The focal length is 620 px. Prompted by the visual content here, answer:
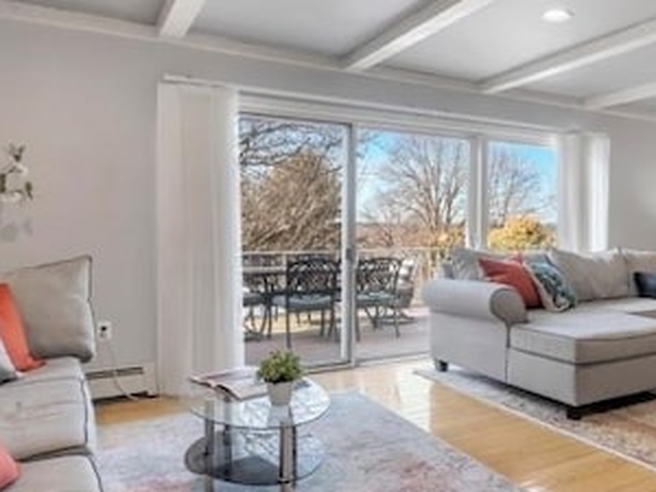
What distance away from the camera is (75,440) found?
2.08 meters

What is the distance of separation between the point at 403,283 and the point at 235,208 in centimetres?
163

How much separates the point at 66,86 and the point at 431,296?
261cm

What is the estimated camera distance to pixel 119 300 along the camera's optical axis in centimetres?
428

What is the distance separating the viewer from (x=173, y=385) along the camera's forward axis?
4.27 m

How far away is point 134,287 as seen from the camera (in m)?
4.30

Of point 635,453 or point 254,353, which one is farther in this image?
point 254,353

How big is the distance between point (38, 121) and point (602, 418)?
368cm

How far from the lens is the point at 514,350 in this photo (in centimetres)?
366

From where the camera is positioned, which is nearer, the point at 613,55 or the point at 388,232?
the point at 613,55

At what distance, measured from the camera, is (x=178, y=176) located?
4.27 m

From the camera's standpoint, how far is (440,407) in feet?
11.9

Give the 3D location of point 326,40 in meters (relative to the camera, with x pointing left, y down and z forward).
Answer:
(-0.03, -1.39, 4.28)

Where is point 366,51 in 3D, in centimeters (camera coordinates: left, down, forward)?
(-29, -133, 427)

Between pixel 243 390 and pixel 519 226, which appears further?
pixel 519 226

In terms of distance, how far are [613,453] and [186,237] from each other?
9.47ft

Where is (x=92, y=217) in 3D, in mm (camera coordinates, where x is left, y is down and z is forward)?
(1362, -176, 4212)

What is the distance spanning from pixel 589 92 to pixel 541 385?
10.3ft

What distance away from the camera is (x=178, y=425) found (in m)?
3.64

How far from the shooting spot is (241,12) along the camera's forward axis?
386 cm

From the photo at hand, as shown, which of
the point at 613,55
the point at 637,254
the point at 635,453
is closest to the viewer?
the point at 635,453

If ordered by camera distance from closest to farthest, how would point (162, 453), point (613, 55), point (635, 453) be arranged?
1. point (635, 453)
2. point (162, 453)
3. point (613, 55)

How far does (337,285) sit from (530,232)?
1.90 m
